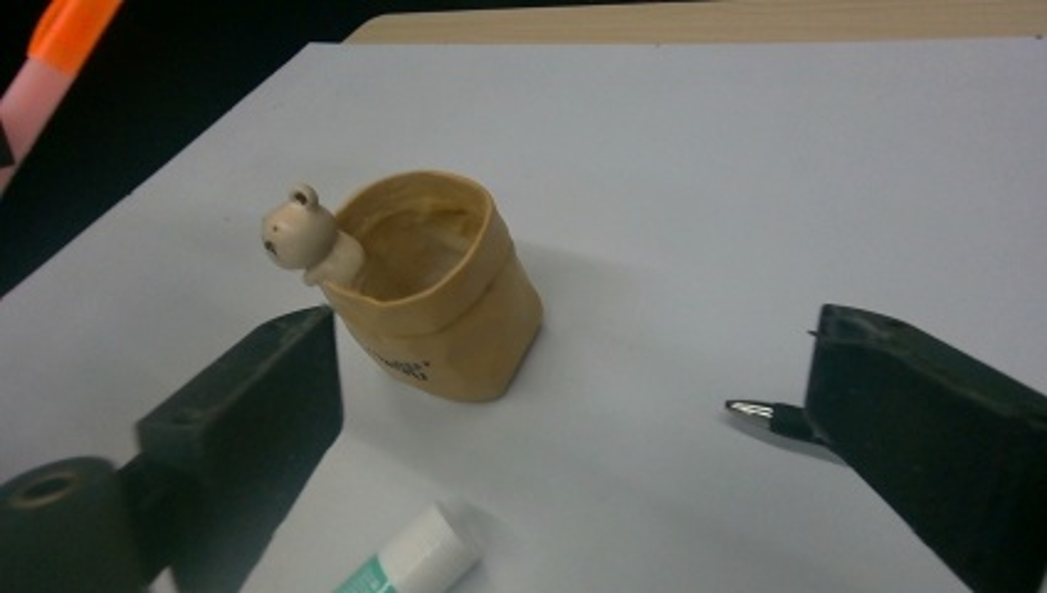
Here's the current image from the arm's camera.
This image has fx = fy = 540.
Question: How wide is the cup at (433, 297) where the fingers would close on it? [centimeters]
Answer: 7.0 cm

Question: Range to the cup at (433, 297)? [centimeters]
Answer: 18.0 cm

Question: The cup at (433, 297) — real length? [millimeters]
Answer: 102 mm

